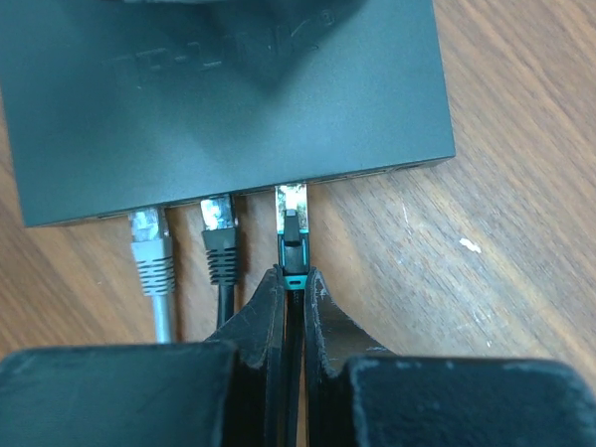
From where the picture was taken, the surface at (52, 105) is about 0.14 m away.
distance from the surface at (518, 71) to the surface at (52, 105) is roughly 0.18 m
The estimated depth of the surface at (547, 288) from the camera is 0.15 m.
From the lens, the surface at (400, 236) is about 0.16 m away.
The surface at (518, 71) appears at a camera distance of 0.15 m.
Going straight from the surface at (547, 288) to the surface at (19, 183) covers 0.20 m.
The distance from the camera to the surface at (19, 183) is 0.14 m.
